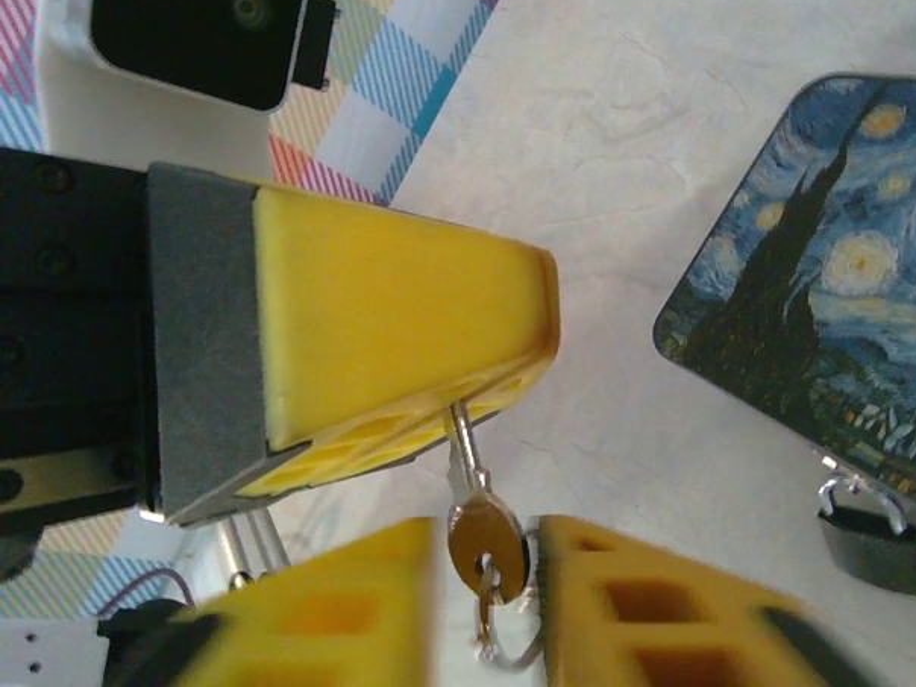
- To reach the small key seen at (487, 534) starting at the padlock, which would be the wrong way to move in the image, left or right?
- Right.
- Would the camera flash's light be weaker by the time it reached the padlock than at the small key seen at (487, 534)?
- Yes.
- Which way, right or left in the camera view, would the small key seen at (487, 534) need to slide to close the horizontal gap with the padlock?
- Right.
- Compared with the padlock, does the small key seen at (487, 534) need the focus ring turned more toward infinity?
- No.
